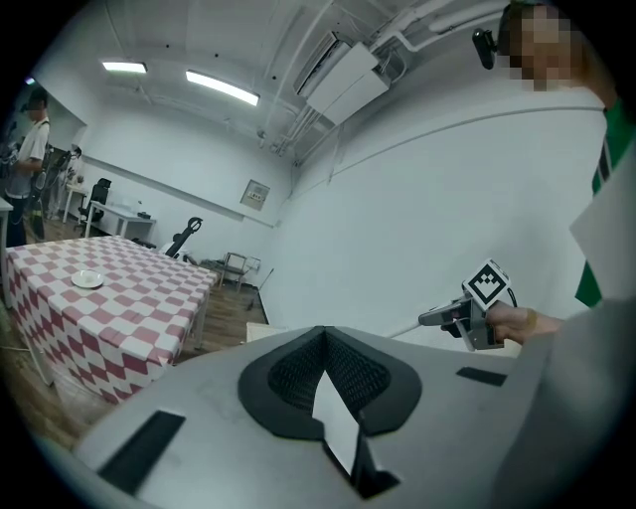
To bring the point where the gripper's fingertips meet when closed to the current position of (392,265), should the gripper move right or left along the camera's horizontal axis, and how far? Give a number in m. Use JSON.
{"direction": "right", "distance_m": 0.354}

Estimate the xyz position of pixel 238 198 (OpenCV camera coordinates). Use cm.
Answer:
(-165.9, -113.0, 270.1)

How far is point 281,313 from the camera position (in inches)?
64.36

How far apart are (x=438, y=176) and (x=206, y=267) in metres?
3.415

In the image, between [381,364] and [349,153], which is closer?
[381,364]

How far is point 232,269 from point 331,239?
2.180 m

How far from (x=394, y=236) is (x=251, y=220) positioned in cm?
288.1

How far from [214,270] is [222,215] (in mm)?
1099

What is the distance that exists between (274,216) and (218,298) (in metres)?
1.959

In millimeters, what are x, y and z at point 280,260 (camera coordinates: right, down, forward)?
(-619, 98, 2230)

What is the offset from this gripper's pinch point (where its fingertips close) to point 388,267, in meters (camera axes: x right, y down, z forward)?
(0.339, 0.017, 0.639)

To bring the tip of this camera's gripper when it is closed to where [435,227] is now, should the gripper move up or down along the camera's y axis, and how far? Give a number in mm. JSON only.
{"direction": "up", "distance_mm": 179}

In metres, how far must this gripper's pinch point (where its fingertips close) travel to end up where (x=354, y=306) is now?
0.806

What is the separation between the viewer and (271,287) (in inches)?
87.34

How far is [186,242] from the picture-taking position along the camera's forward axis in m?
2.333

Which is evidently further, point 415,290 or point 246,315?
point 246,315

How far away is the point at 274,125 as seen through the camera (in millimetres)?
2242

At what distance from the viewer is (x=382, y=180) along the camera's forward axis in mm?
975

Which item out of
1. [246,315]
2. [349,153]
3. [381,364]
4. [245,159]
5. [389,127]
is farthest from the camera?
[245,159]

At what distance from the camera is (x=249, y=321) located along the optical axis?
185.0cm

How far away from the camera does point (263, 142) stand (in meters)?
2.620

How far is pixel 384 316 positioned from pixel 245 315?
6.474ft

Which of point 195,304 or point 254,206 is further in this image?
point 254,206

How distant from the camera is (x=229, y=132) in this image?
232.2 cm

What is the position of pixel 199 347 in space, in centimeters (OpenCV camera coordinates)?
(-110.1, 83.8, 100.3)

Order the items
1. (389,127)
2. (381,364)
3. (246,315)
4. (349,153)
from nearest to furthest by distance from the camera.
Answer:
(381,364)
(389,127)
(349,153)
(246,315)

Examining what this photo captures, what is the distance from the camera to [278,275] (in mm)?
2099
